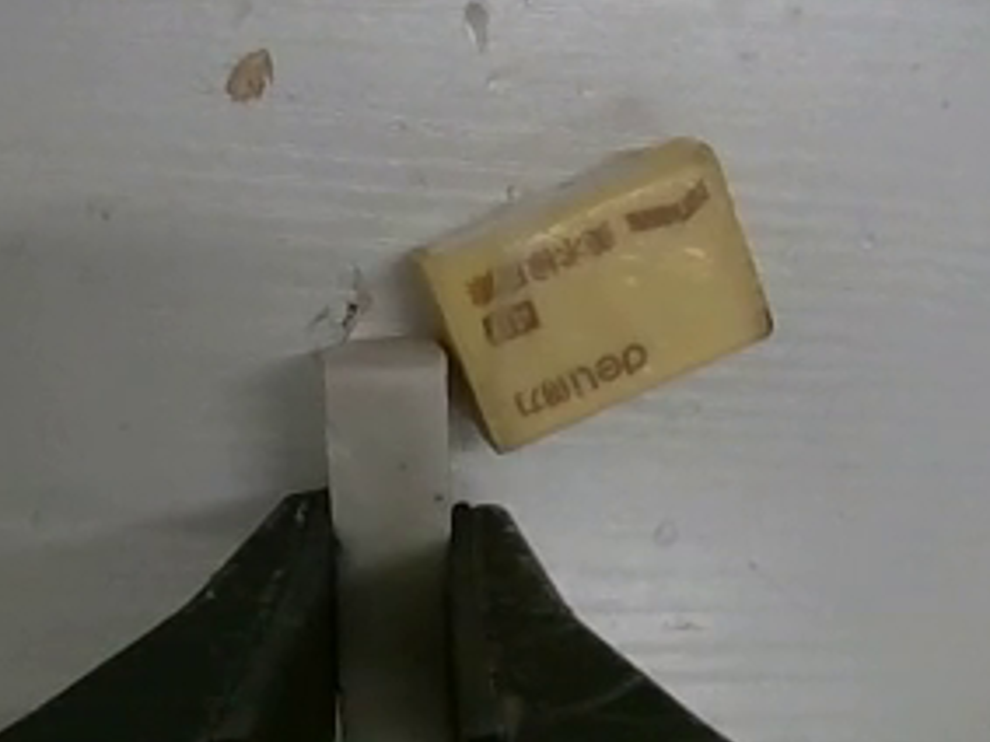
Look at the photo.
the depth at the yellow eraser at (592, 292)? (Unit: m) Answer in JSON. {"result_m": 0.140}
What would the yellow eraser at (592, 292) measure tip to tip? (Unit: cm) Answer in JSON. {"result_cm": 3.2}
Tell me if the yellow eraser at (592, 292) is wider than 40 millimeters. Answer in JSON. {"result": false}
